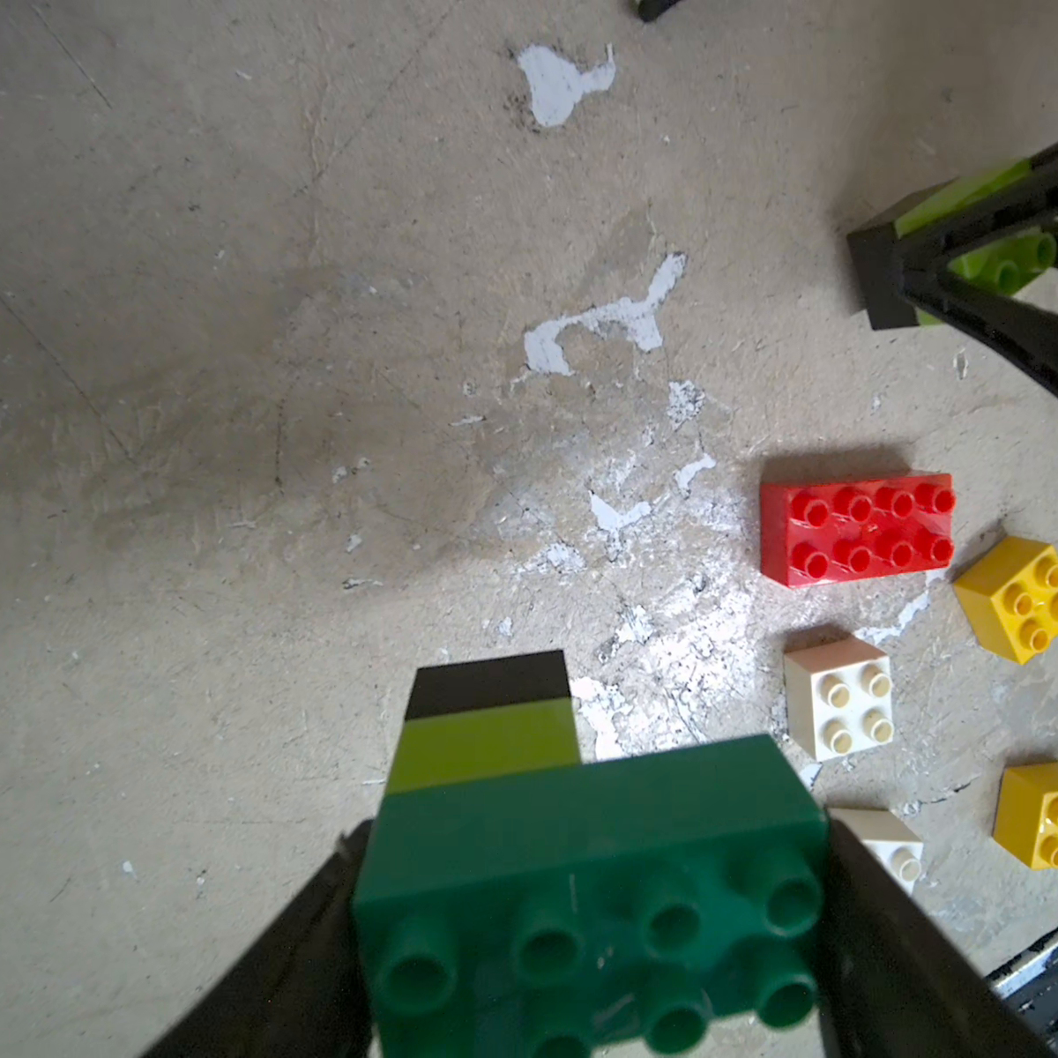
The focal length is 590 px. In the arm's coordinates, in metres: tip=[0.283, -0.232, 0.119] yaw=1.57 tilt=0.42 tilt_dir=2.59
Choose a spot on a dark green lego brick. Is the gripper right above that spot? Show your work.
Dark green lego brick: pixel (585, 825)
Spot straight below the gripper: (608, 855)
Gap right in the picture ≈ -0.006 m
Gap up in the picture ≈ 0.012 m
Picture right, in the arm's axes = (cos(yaw), sin(yaw)) = (cos(1.57), sin(1.57)) = (0.001, 1.000)
Picture up, in the arm's axes = (-sin(yaw), cos(yaw)) = (-1.000, 0.001)
Move = gap right * picture right + gap up * picture up = -0.006 * (0.001, 1.000) + 0.012 * (-1.000, 0.001) = (-0.012, -0.006) m
New position = tip + move = (0.283, -0.232) + (-0.012, -0.006) = (0.271, -0.238) m
Distance to move = sqrt((-0.012)^2 + (-0.006)^2) = 0.013 m
Lined up (within 0.02 m)? 0.013 < 0.02, so yes
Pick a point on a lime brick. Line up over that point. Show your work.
Lime brick: pixel (484, 756)
Spot straight below the gripper: (608, 855)
Gap right in the picture ≈ -0.019 m
Gap up in the picture ≈ 0.013 m
Picture right, in the arm's axes = (cos(yaw), sin(yaw)) = (cos(1.57), sin(1.57)) = (0.001, 1.000)
Picture up, in the arm's axes = (-sin(yaw), cos(yaw)) = (-1.000, 0.001)
Move = gap right * picture right + gap up * picture up = -0.019 * (0.001, 1.000) + 0.013 * (-1.000, 0.001) = (-0.013, -0.019) m
New position = tip + move = (0.283, -0.232) + (-0.013, -0.019) = (0.270, -0.251) m
Distance to move = sqrt((-0.013)^2 + (-0.019)^2) = 0.023 m
Lined up to begin with (within 0.02 m)? 0.023 >= 0.02, so no
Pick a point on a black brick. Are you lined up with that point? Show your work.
Black brick: pixel (488, 686)
Spot straight below the gripper: (608, 855)
Gap right in the picture ≈ -0.018 m
Gap up in the picture ≈ 0.016 m
Picture right, in the arm's axes = (cos(yaw), sin(yaw)) = (cos(1.57), sin(1.57)) = (0.001, 1.000)
Picture up, in the arm's axes = (-sin(yaw), cos(yaw)) = (-1.000, 0.001)
Move = gap right * picture right + gap up * picture up = -0.018 * (0.001, 1.000) + 0.016 * (-1.000, 0.001) = (-0.016, -0.018) m
New position = tip + move = (0.283, -0.232) + (-0.016, -0.018) = (0.267, -0.250) m
Distance to move = sqrt((-0.016)^2 + (-0.018)^2) = 0.024 m
Lined up (within 0.02 m)? 0.024 >= 0.02, so no
